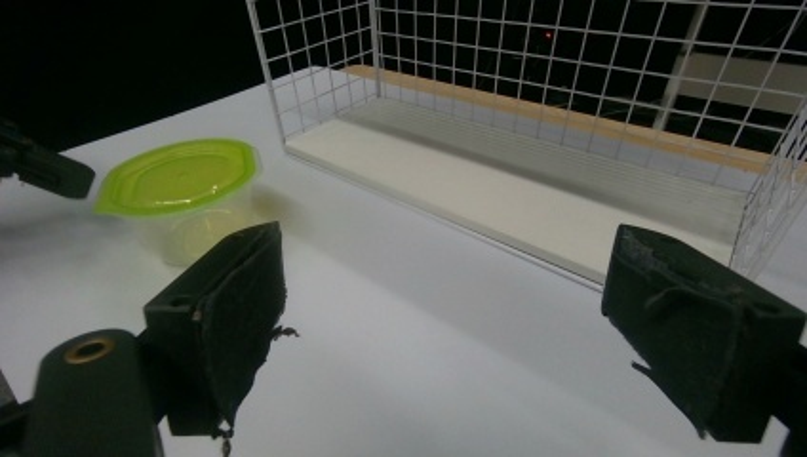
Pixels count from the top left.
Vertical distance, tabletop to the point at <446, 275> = 0 millimetres
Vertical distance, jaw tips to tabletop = 132 millimetres
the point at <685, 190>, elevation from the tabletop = 16 millimetres
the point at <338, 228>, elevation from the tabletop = 0 millimetres
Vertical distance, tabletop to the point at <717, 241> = 15 millimetres
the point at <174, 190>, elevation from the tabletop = 60 millimetres
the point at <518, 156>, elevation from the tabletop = 15 millimetres
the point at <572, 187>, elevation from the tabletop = 15 millimetres
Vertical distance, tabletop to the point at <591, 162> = 15 millimetres
